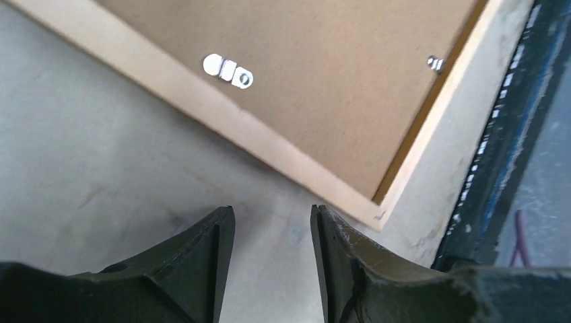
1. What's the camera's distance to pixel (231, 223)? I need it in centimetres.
13.9 cm.
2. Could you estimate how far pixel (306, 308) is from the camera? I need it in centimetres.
20.2 cm.
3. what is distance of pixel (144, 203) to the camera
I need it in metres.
0.129 m.
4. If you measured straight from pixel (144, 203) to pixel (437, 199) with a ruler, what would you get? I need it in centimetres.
24.3 cm.
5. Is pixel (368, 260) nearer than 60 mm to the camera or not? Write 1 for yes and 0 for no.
0
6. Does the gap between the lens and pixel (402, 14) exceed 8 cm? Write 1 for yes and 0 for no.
1
